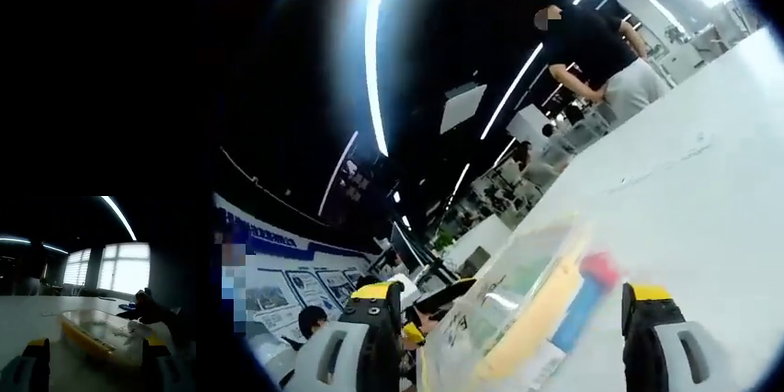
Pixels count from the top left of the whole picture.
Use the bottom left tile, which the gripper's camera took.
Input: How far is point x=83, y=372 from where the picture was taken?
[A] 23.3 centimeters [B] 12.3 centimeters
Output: B
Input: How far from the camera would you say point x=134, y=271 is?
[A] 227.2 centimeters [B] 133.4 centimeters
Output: A
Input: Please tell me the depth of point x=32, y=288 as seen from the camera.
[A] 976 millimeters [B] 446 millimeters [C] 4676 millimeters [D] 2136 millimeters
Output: A
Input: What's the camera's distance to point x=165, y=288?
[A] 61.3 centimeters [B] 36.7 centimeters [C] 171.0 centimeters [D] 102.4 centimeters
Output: C
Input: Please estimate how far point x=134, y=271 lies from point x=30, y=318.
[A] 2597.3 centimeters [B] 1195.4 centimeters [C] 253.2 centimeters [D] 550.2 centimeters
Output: C
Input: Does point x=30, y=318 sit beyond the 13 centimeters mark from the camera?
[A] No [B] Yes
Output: B
